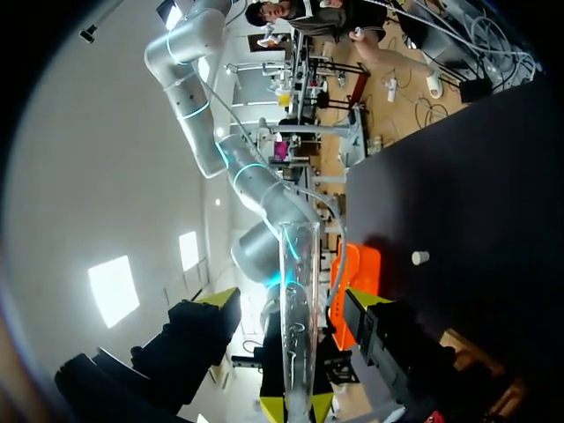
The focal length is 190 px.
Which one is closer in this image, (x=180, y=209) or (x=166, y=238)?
(x=166, y=238)

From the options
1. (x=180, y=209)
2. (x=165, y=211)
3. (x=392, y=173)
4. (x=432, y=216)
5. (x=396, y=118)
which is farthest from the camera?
(x=180, y=209)

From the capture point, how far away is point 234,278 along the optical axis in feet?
17.06

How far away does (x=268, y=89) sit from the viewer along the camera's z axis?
4.72 metres

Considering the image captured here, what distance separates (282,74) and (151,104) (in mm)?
3405

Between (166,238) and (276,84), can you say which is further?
(276,84)

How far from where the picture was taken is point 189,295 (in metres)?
2.70

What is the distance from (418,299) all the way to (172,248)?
2912 mm

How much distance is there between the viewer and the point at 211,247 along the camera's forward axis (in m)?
3.75

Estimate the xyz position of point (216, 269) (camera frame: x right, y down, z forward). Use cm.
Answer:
(-170.9, 110.7, 393.4)

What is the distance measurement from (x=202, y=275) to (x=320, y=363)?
377.4 centimetres

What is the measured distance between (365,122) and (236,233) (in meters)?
4.35

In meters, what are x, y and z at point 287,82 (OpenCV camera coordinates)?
(-0.085, -3.209, 3.479)

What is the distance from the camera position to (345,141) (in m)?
2.26

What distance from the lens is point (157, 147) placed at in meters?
1.91

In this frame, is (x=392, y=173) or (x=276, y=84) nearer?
(x=392, y=173)

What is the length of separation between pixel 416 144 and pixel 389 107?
1.56 m

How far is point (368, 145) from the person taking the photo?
1824 millimetres

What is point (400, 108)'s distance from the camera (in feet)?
3.84

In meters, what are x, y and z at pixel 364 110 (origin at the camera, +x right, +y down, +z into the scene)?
(0.870, -1.313, 1.831)

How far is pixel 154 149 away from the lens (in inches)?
73.23

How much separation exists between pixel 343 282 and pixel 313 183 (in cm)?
136.4

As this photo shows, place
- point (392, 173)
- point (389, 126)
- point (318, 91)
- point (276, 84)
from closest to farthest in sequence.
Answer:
point (392, 173)
point (389, 126)
point (318, 91)
point (276, 84)
